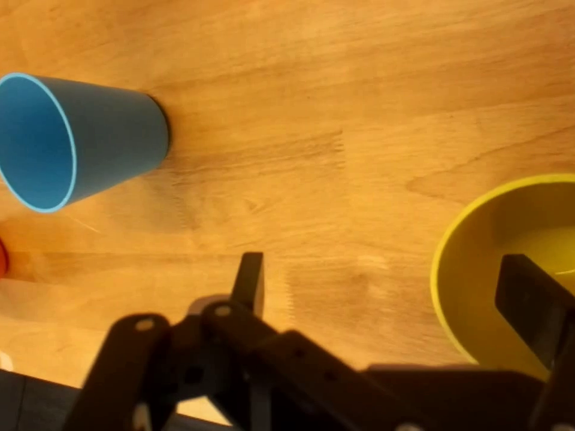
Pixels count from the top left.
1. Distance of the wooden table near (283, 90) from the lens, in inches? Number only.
10.1
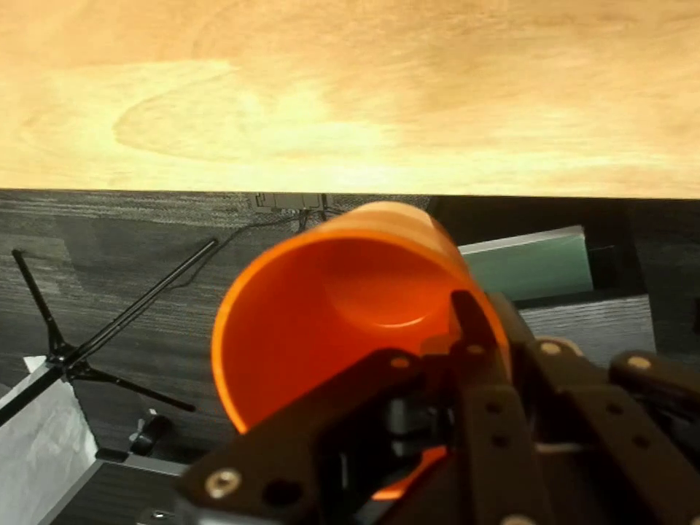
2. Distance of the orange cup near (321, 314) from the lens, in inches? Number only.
8.1
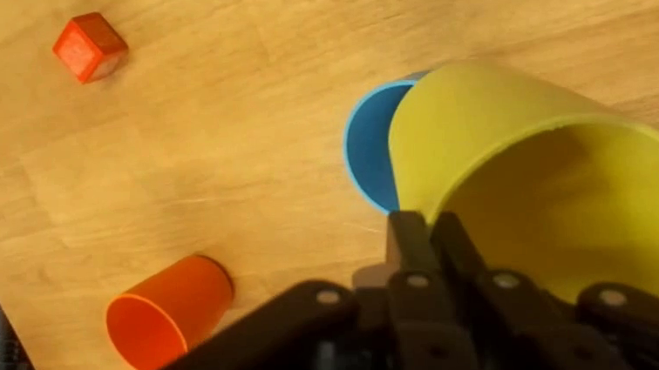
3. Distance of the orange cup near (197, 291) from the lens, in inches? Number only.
19.4
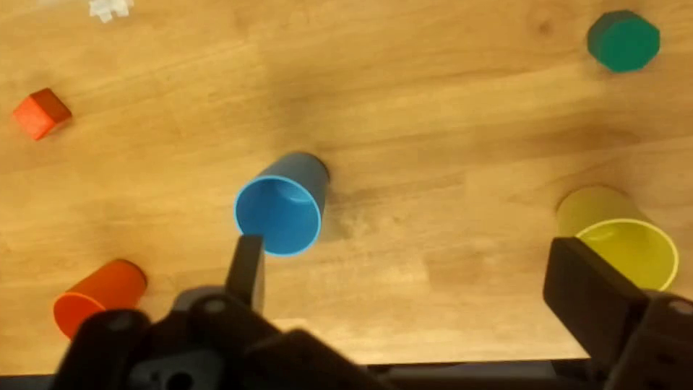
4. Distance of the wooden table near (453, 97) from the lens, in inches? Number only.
18.0
